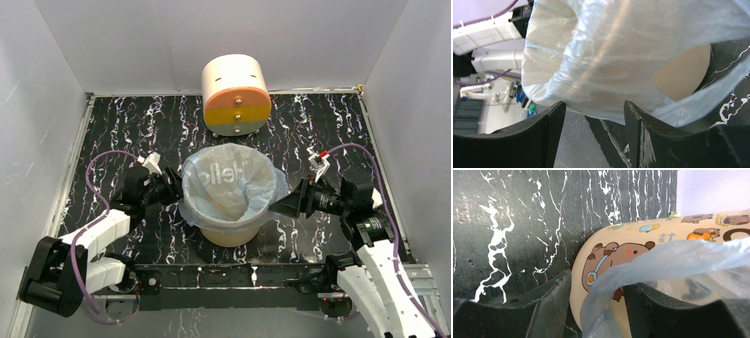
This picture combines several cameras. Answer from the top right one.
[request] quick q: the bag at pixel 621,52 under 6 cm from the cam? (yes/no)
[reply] No
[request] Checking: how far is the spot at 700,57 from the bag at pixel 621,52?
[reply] 20.3 cm
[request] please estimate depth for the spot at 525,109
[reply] 96.2 cm
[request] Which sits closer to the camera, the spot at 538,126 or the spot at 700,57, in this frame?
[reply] The spot at 538,126
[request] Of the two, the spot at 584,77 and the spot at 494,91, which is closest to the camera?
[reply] The spot at 584,77
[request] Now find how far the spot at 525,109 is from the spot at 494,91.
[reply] 57.7 cm
